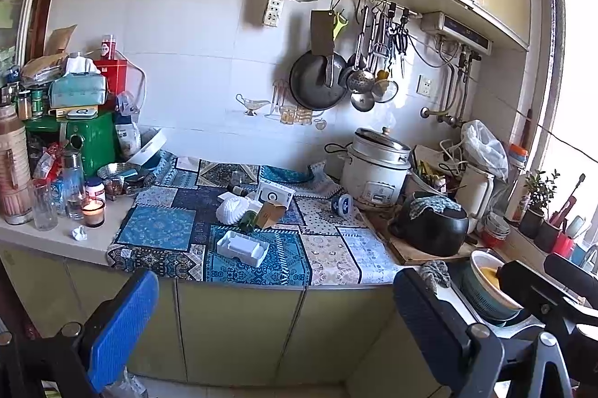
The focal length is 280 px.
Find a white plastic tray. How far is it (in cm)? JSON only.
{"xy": [242, 247], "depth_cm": 66.3}
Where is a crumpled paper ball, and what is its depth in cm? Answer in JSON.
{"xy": [79, 233], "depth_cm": 58.2}
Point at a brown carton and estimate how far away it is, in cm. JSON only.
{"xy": [271, 213], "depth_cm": 84.9}
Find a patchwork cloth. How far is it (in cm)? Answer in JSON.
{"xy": [166, 226], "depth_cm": 73.0}
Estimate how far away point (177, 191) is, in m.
0.922
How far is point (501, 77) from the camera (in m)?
0.885
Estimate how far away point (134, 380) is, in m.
0.803
